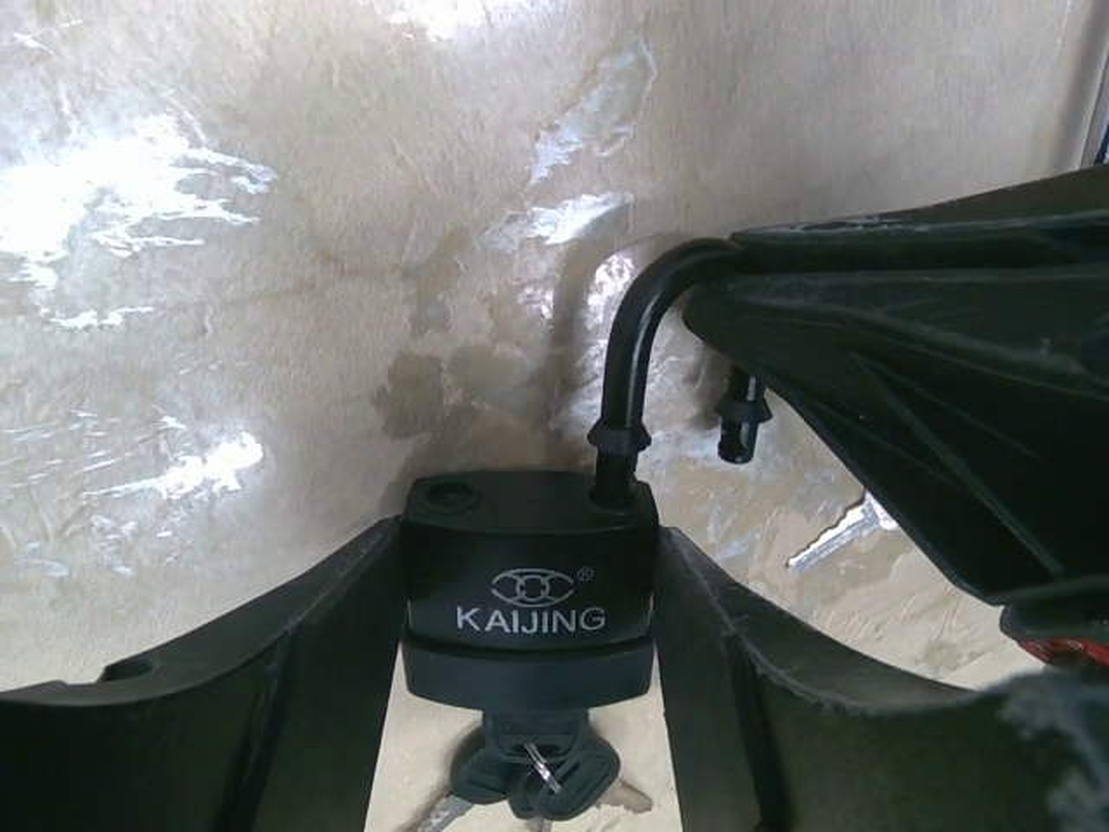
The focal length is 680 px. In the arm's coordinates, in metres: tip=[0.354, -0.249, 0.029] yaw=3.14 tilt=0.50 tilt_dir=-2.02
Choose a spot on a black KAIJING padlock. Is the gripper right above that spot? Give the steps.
Black KAIJING padlock: pixel (525, 576)
Spot straight below the gripper: (528, 532)
Gap right in the picture ≈ -0.003 m
Gap up in the picture ≈ -0.001 m
Picture right, in the arm's axes = (cos(yaw), sin(yaw)) = (cos(3.14), sin(3.14)) = (-1.000, 0.002)
Picture up, in the arm's axes = (-sin(yaw), cos(yaw)) = (-0.002, -1.000)
Move = gap right × picture right + gap up × picture up = -0.003 × (-1.000, 0.002) + (-0.001) × (-0.002, -1.000) = (0.003, 0.001) m
New position = tip + move = (0.354, -0.249) + (0.003, 0.001) = (0.357, -0.248) m
Distance to move = √(0.003² + 0.001²) = 0.003 m
Lined up (within 0.02 m)? 0.003 < 0.02, so yes
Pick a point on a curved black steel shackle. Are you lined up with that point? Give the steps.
Curved black steel shackle: pixel (690, 264)
Spot straight below the gripper: (528, 532)
Gap right in the picture ≈ 0.031 m
Gap up in the picture ≈ 0.058 m
Picture right, in the arm's axes = (cos(yaw), sin(yaw)) = (cos(3.14), sin(3.14)) = (-1.000, 0.002)
Picture up, in the arm's axes = (-sin(yaw), cos(yaw)) = (-0.002, -1.000)
Move = gap right × picture right + gap up × picture up = 0.031 × (-1.000, 0.002) + 0.058 × (-0.002, -1.000) = (-0.031, -0.058) m
New position = tip + move = (0.354, -0.249) + (-0.031, -0.058) = (0.323, -0.307) m
Distance to move = √((-0.031)² + (-0.058)²) = 0.066 m
Lined up (within 0.02 m)? 0.066 ≥ 0.02, so no
